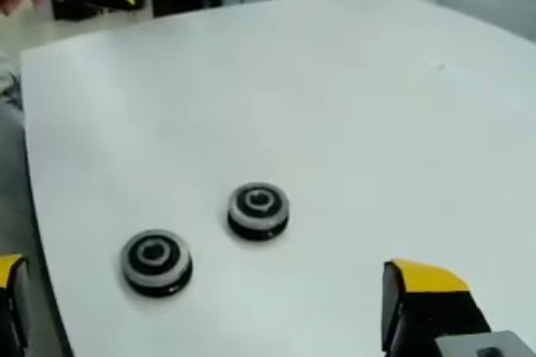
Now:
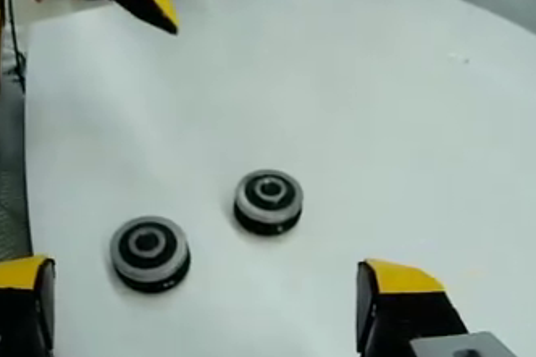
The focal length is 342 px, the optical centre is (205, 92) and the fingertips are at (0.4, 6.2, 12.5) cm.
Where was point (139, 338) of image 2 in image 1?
[151, 338]
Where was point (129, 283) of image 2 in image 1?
[139, 289]
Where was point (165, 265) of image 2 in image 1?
[170, 272]
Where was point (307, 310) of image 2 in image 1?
[300, 306]
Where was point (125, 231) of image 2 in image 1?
[133, 244]
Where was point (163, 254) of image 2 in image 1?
[168, 262]
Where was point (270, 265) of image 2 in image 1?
[263, 268]
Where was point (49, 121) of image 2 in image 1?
[47, 146]
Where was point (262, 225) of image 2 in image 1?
[253, 232]
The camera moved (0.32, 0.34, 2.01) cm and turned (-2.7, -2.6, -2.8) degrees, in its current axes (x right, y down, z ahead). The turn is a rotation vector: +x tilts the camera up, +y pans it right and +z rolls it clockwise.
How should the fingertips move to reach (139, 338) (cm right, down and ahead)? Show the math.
Same point in image 1: (151, 338)
Lens distortion: too large to triangulate
Depth by eye ≈ 13.4 cm
Right of the camera ≈ -3.3 cm
Down from the camera ≈ 12.1 cm
From the fingertips = (right, down, depth) − fingertips = (-3.3, 12.1, 13.4) − (0.4, 6.2, 12.5) = (-3.7, 5.9, 0.9) cm
Would closing now pinch that exact spot? no
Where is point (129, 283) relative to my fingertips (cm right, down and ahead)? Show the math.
Same point in image 1: (139, 289)
Lens distortion: too large to triangulate
Depth by eye ≈ 15.6 cm
Right of the camera ≈ -4.0 cm
Down from the camera ≈ 10.0 cm
From the fingertips = (right, down, depth) − fingertips = (-4.0, 10.0, 15.6) − (0.4, 6.2, 12.5) = (-4.4, 3.8, 3.1) cm
Would closing now pinch that exact spot? no
